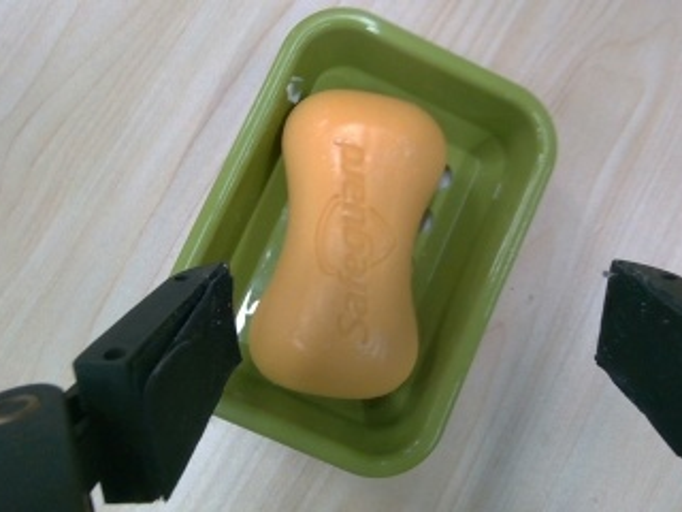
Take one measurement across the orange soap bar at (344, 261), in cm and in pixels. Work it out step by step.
Real span: about 9.1 cm
Edge pixels: (325, 394), (369, 93)
Span in pixels = sqrt((369 - 325)^2 + (394 - 93)^2) = 304 px
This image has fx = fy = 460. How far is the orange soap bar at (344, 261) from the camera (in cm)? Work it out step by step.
Depth = focal length * real span / span in pixels = 460 * 9.1 / 304 = 13.8 cm
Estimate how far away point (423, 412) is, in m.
0.143
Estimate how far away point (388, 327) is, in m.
0.133
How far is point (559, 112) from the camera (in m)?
0.182
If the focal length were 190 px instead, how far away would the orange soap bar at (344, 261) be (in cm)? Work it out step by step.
Depth = focal length * real span / span in pixels = 190 * 9.1 / 304 = 5.7 cm
